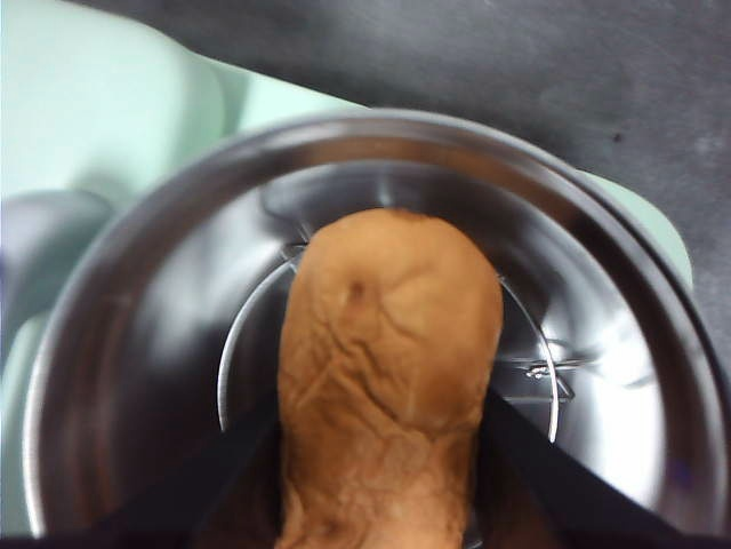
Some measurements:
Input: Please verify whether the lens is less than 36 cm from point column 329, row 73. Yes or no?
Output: Yes
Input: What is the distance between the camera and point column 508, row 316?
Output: Approximately 14.7 cm.
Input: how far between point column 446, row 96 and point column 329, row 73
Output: Roughly 5.8 cm in a straight line.
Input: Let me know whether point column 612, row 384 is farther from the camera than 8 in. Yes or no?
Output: No
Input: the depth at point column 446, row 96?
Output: Somewhere near 24.6 cm.
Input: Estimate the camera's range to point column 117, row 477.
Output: I'd say 12.1 cm.
